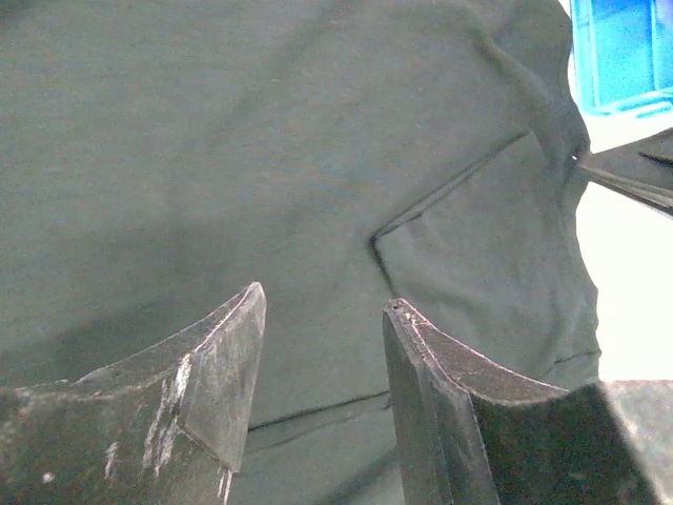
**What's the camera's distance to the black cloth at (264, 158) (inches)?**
8.6

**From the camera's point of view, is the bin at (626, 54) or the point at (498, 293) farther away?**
bin at (626, 54)

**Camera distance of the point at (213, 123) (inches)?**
8.0

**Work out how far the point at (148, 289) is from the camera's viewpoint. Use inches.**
7.3

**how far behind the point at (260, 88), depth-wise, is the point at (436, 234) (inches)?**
2.8

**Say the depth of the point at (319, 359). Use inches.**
9.3

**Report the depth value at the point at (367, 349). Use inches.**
10.1

